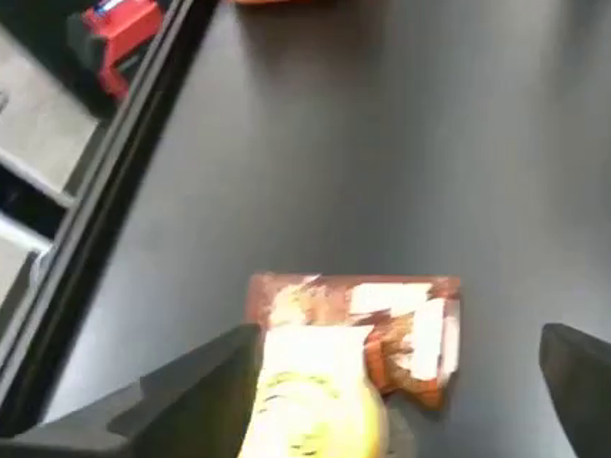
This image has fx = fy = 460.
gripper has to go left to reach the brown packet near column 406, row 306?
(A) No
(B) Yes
A

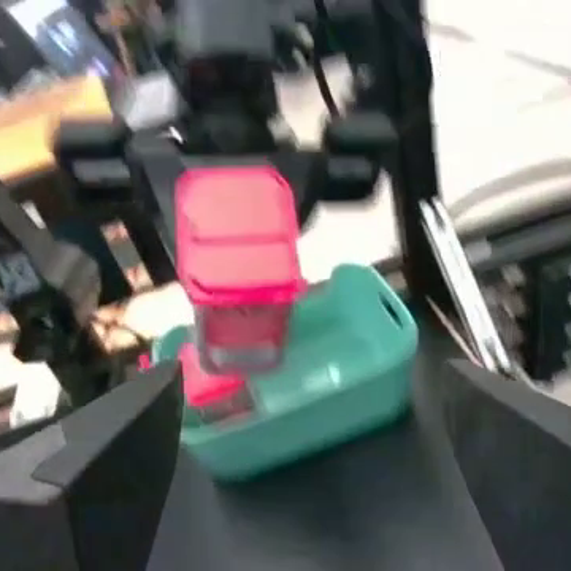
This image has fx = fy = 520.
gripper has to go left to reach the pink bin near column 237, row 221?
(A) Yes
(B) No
A

